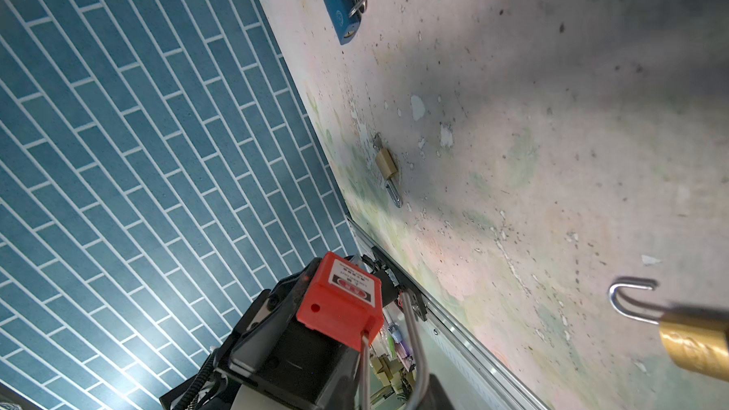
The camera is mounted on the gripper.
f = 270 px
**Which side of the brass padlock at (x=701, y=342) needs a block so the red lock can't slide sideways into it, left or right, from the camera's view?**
Left.

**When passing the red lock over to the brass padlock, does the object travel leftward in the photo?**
No.

